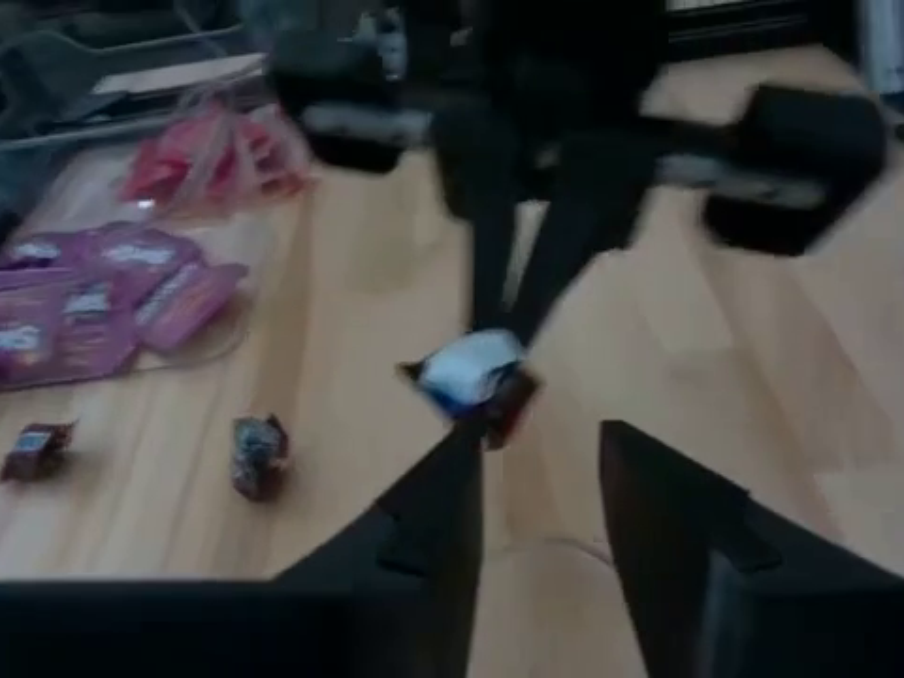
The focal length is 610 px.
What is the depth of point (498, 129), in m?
0.17
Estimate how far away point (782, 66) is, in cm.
53.9
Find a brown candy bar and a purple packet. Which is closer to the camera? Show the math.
Brown candy bar: pixel (34, 460), depth ≈ 30.7 cm
Purple packet: pixel (194, 292), depth ≈ 38.8 cm
Comparison: 30.7 < 38.8
Closer: brown candy bar
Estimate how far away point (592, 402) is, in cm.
31.6
